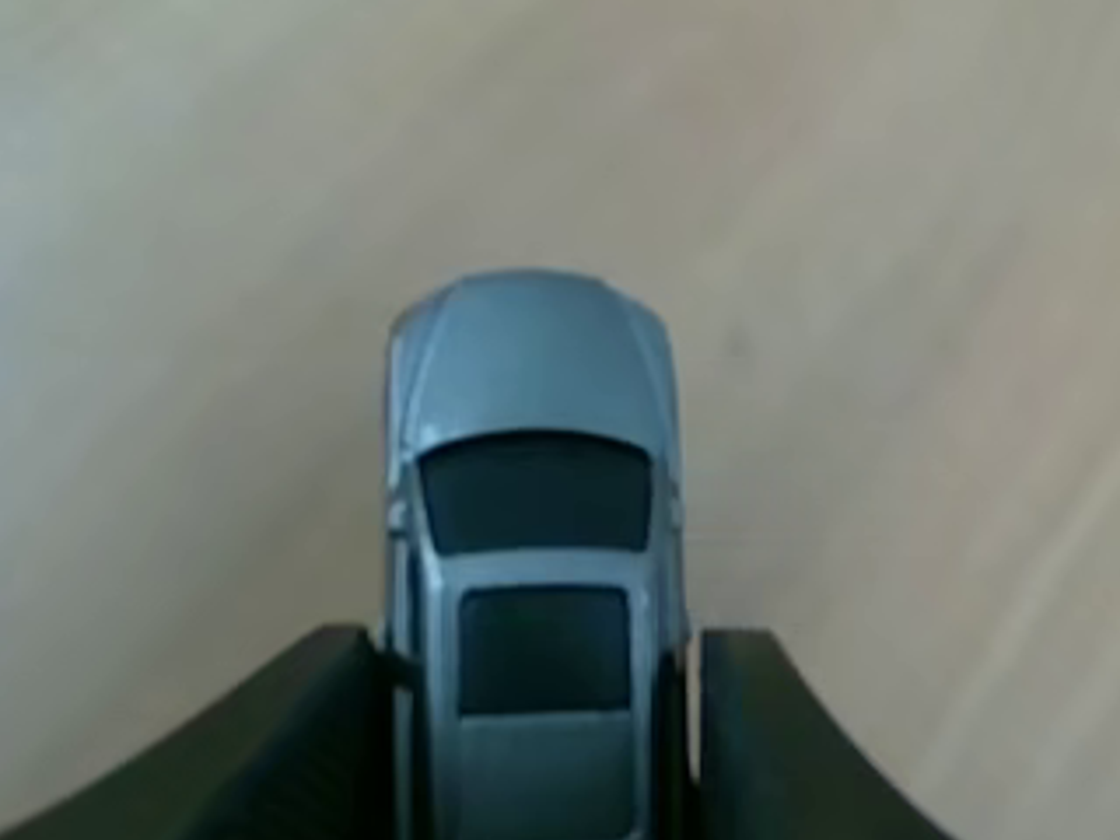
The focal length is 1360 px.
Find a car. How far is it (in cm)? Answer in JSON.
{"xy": [537, 516], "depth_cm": 11.1}
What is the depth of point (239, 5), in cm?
18.1
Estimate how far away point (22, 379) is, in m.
0.16
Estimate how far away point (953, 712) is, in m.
0.18
